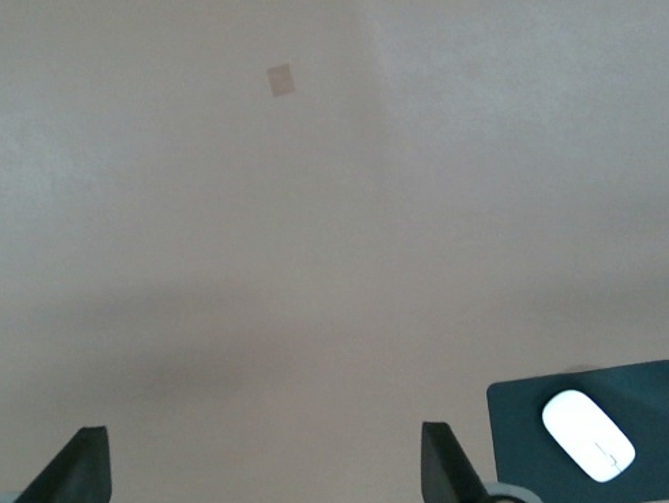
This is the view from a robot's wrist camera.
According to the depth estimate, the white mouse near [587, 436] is 57.6 cm from the camera.
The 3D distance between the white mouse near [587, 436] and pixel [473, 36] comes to 43.4 cm.
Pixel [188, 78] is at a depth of 53.6 cm.
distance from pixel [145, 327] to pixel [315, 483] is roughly 25.8 cm
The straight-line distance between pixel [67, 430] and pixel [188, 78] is 41.4 cm.
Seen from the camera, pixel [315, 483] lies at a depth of 59.9 cm.
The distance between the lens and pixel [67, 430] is 58.3 cm.
